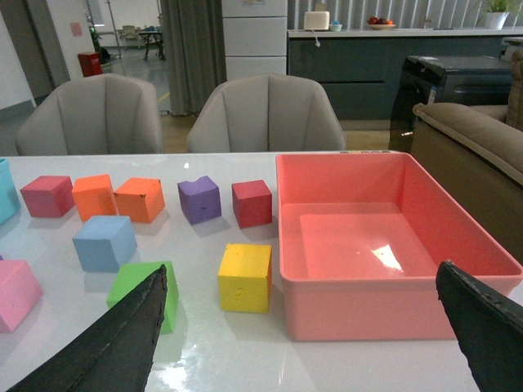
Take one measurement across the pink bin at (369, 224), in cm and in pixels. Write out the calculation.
True span ~ 29.2 cm
Opposite edges: (280, 247), (499, 244)
Apparent span = sqrt((499 - 280)**2 + (247 - 244)**2) = 219 px
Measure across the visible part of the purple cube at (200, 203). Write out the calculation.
True span ~ 7.1 cm
Opposite edges: (195, 181), (205, 219)
Apparent span = sqrt((205 - 195)**2 + (219 - 181)**2) = 39 px
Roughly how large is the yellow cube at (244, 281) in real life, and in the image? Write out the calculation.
True span ~ 8.5 cm
Opposite edges: (244, 311), (245, 244)
Apparent span = sqrt((245 - 244)**2 + (311 - 244)**2) = 67 px
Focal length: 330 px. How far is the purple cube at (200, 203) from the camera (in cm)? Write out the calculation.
Distance from the camera = focal length * true span / apparent span = 330 * 7.1 / 39 = 60.1 cm
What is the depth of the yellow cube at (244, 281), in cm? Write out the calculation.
Distance from the camera = focal length * true span / apparent span = 330 * 8.5 / 67 = 41.9 cm
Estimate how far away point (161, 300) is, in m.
0.096
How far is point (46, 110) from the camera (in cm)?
102.0
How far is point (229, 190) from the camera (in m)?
0.702
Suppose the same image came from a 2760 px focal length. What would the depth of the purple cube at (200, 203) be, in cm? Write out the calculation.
Distance from the camera = focal length * true span / apparent span = 2760 * 7.1 / 39 = 502.5 cm
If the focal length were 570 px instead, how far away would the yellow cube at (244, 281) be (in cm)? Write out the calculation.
Distance from the camera = focal length * true span / apparent span = 570 * 8.5 / 67 = 72.3 cm
